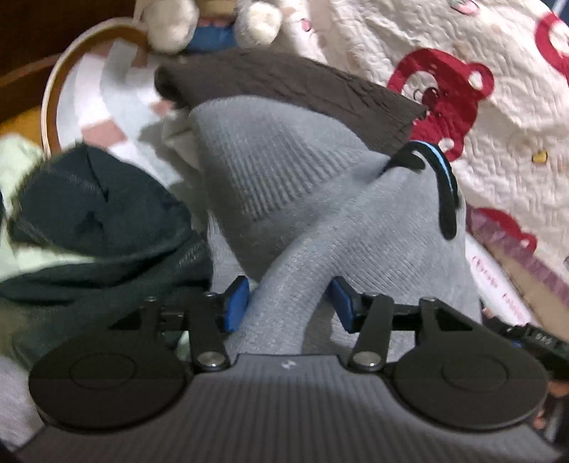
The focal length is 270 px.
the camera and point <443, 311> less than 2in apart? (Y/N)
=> N
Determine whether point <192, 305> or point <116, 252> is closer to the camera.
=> point <192, 305>
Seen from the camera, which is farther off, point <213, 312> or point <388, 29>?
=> point <388, 29>
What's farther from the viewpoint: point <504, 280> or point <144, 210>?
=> point <504, 280>
